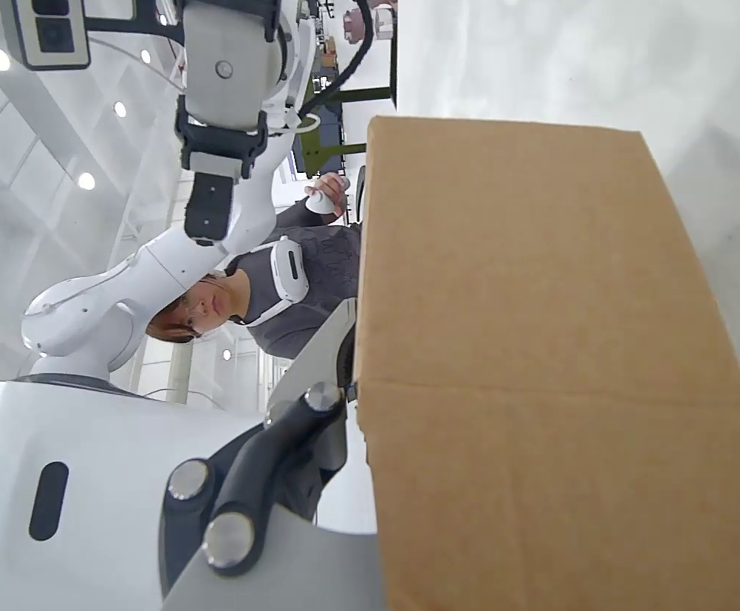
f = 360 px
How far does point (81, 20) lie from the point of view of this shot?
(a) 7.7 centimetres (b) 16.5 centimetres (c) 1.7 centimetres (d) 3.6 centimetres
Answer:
(b)
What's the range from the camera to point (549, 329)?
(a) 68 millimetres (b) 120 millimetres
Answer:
(a)
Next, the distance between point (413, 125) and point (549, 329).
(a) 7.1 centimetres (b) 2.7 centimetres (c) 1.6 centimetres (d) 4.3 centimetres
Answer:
(a)
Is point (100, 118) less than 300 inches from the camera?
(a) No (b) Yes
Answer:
(b)
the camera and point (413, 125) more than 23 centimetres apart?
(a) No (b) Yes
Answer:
(a)
